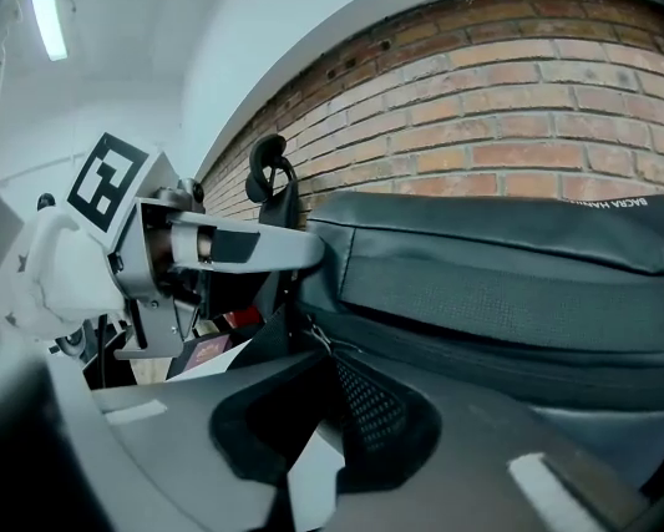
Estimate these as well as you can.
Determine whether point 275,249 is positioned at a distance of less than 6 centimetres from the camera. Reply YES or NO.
NO.
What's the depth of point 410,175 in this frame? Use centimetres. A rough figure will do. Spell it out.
Forty centimetres.
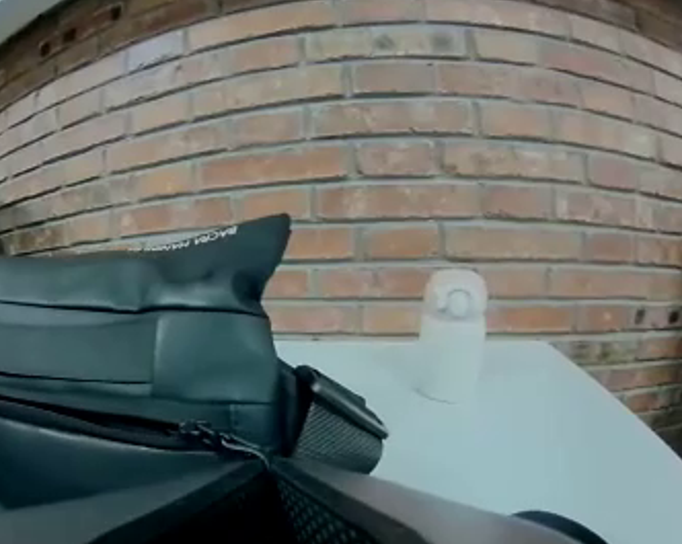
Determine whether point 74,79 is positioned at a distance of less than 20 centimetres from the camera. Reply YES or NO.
NO.
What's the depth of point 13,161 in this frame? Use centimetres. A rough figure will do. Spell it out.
Forty-three centimetres.
